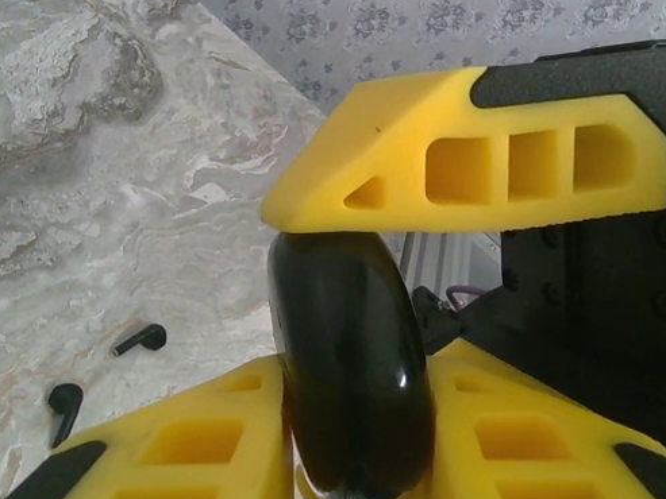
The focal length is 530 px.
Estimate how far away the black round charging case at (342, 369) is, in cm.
7.4
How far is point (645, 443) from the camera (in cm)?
6.1
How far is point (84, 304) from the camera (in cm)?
32.1
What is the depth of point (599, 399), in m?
0.110
